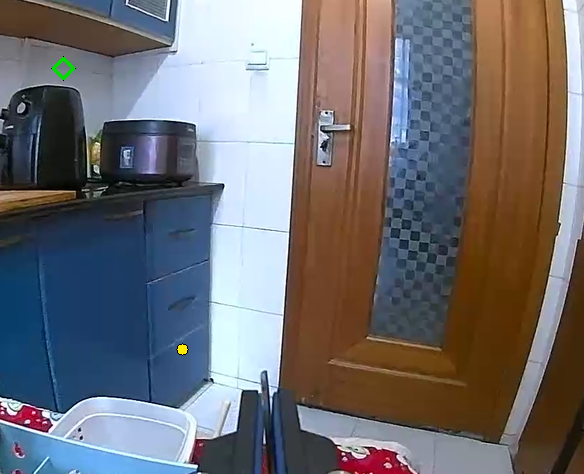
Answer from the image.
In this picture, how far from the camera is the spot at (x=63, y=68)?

About 129 centimeters.

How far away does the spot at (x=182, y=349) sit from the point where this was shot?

About 137 centimeters.

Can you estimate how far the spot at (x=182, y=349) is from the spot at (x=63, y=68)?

About 112 centimeters.

